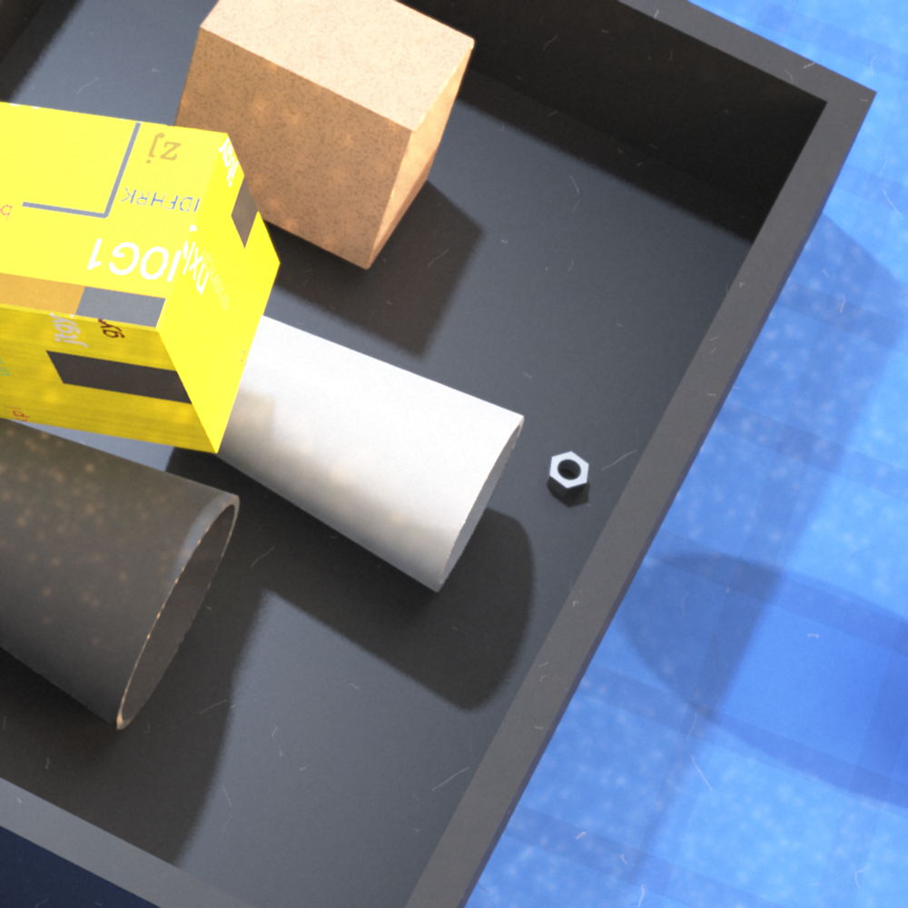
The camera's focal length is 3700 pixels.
### Give me the depth of the nut near column 571, row 465.
Options: 2.86 m | 1.28 m | 1.91 m
1.28 m

### How far is the nut near column 571, row 465 from the cup near column 368, row 448?
Options: 0.19 m | 0.10 m
0.10 m

### distance from the surface at column 473, row 262 to the box near column 327, row 110?
Options: 0.09 m | 0.46 m | 0.21 m | 0.04 m
0.09 m

### What distance is there between the surface at column 733, row 853 and the surface at column 833, row 110?
Options: 0.03 m | 0.06 m | 0.13 m | 0.26 m
0.26 m

### Estimate how far from the lens the cup near column 368, row 448 is.
Options: 0.44 m | 0.73 m | 1.99 m | 1.20 m
1.20 m

### What's the distance between the surface at column 365, row 905 and the surface at column 278, row 503?
Options: 0.15 m | 0.05 m | 0.09 m
0.15 m

### how far away is the surface at column 321, row 347 from the surface at column 499, row 904
Options: 0.19 m | 0.57 m | 0.33 m
0.19 m

### Depth reading at the surface at column 833, row 110?
Options: 0.30 m | 1.29 m | 0.79 m | 0.49 m
1.29 m

